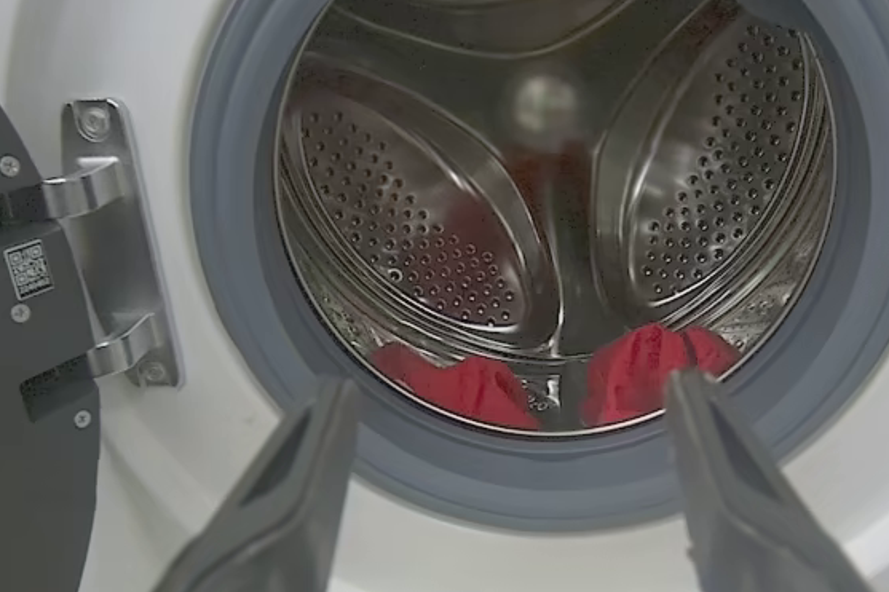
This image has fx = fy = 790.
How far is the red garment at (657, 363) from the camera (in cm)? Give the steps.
True span ≈ 10.2 cm
Endpoints: (585, 404), (712, 332)
Span in pixels = √((712 − 585)² + (404 − 332)²) = 146 px
Distance from the camera = focal length × true span ÷ span in pixels = 790 × 10.2 ÷ 146 = 55.2 cm
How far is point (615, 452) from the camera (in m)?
0.482
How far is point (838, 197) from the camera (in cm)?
39.5
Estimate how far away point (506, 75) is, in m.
0.699
